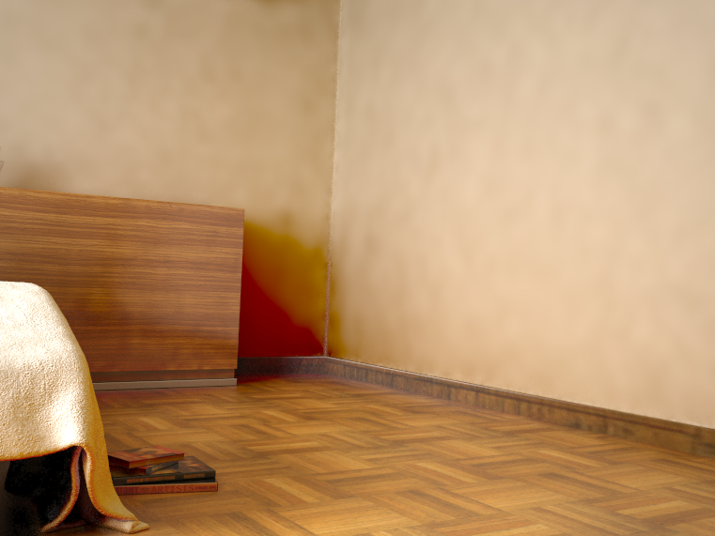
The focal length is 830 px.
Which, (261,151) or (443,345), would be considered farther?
(261,151)

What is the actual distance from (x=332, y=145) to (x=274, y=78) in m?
0.54

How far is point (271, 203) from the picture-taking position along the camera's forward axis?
480 cm

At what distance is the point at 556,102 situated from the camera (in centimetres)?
353

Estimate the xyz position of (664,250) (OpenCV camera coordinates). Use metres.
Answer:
(1.13, -0.07, 3.07)

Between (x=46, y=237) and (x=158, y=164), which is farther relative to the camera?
(x=158, y=164)

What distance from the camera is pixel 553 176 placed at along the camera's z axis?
139 inches

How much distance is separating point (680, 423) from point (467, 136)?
168 cm

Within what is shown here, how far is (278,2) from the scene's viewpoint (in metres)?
4.80

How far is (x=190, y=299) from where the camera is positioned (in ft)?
13.3

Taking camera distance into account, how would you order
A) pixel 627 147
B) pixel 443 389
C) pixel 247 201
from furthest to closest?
pixel 247 201
pixel 443 389
pixel 627 147

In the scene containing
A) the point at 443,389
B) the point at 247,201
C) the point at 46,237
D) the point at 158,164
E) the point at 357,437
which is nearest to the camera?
the point at 357,437

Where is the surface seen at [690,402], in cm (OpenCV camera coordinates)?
(117, 47, 296)

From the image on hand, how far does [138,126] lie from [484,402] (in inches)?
89.5

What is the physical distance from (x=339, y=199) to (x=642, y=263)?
2194 mm

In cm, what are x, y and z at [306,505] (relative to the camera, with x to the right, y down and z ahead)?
(-12, 58, 205)

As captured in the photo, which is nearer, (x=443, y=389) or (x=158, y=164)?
(x=443, y=389)

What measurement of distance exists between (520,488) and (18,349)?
1.37 meters

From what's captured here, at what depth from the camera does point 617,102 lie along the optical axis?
3265 mm

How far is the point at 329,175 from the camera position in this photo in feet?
16.4

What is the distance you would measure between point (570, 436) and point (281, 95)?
2640 mm

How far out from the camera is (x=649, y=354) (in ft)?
10.2

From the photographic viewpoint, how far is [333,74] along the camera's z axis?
5016 millimetres
